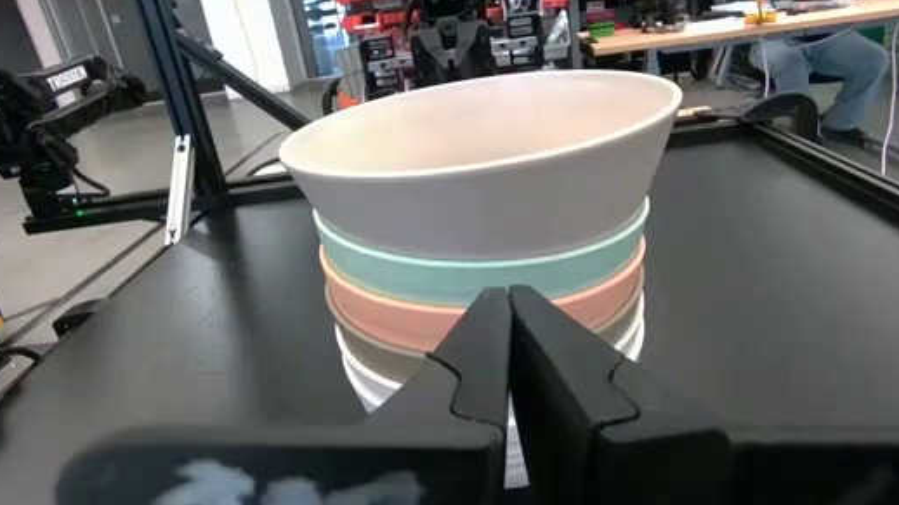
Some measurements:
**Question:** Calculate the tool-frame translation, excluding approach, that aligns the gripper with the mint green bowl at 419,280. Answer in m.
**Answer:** Left by 0.02m, down by 0.04m.

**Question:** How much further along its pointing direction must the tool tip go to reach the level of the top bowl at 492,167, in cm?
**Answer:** 8cm.

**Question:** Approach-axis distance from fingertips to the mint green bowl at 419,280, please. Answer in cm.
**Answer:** 9cm.

